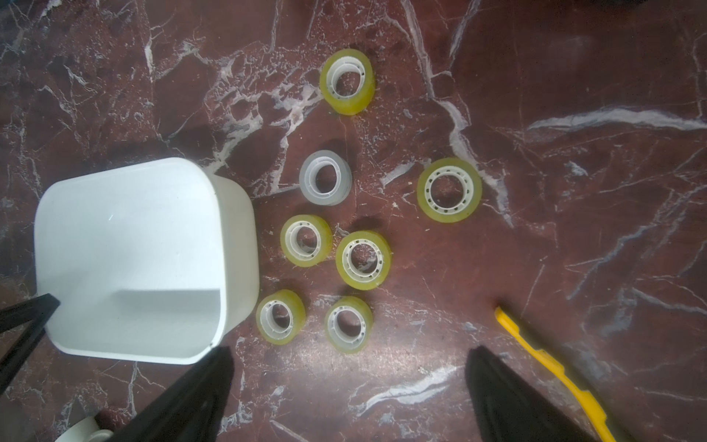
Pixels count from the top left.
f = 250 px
> How far forward of the tool tip is the box at (133, 249), along the tool axis in cm?
19.8
> Identify whether the box at (133, 249) is left or right of the gripper in the image.
left
